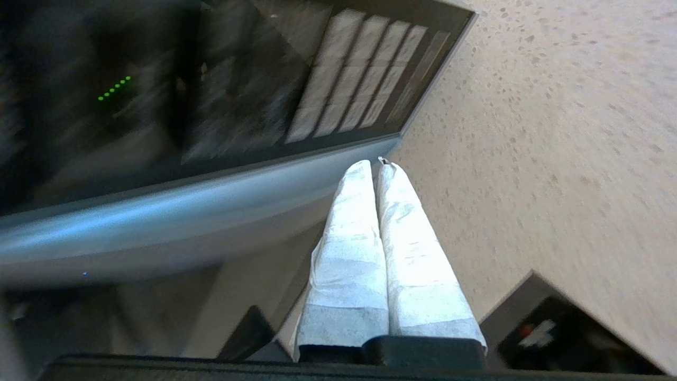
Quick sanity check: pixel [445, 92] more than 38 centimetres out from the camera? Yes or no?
No.
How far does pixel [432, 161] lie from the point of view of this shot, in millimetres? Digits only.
304
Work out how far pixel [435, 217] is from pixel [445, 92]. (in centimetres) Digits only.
11.2
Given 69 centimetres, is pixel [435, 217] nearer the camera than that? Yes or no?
Yes.
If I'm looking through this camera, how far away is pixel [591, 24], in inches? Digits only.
8.4
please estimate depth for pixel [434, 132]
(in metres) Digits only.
0.296
